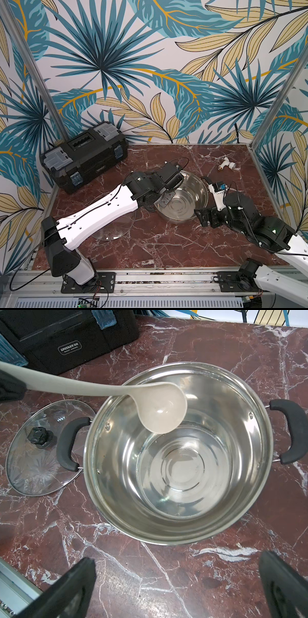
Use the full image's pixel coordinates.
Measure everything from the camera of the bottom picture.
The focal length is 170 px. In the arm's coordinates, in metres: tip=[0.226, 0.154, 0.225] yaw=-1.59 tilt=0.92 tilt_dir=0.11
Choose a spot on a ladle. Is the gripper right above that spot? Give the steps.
Ladle: pixel (163, 411)
Going straight down, the gripper lands at: (197, 554)
Error right in the picture: about -0.044 m
Error up in the picture: about 0.205 m
Picture right, in the arm's axes = (cos(yaw), sin(yaw)) = (cos(-1.59), sin(-1.59)) = (-0.019, -1.000)
Picture up, in the arm's axes = (-sin(yaw), cos(yaw)) = (1.000, -0.019)
Move = error right * picture right + error up * picture up = -0.044 * (-0.019, -1.000) + 0.205 * (1.000, -0.019) = (0.206, 0.040) m
New position = tip + move = (0.226, 0.154) + (0.206, 0.040) = (0.432, 0.194) m
Length of the move = sqrt(0.206^2 + 0.040^2) = 0.210 m
Lined up (within 0.02 m)? 0.210 >= 0.02, so no
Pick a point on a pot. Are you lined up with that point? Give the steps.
Pot: pixel (110, 475)
Going straight down, the gripper lands at: (197, 554)
Error right in the picture: about -0.132 m
Error up in the picture: about 0.105 m
Picture right, in the arm's axes = (cos(yaw), sin(yaw)) = (cos(-1.59), sin(-1.59)) = (-0.019, -1.000)
Picture up, in the arm's axes = (-sin(yaw), cos(yaw)) = (1.000, -0.019)
Move = error right * picture right + error up * picture up = -0.132 * (-0.019, -1.000) + 0.105 * (1.000, -0.019) = (0.108, 0.130) m
New position = tip + move = (0.226, 0.154) + (0.108, 0.130) = (0.334, 0.284) m
Length of the move = sqrt(0.108^2 + 0.130^2) = 0.169 m
Lined up (within 0.02 m)? 0.169 >= 0.02, so no
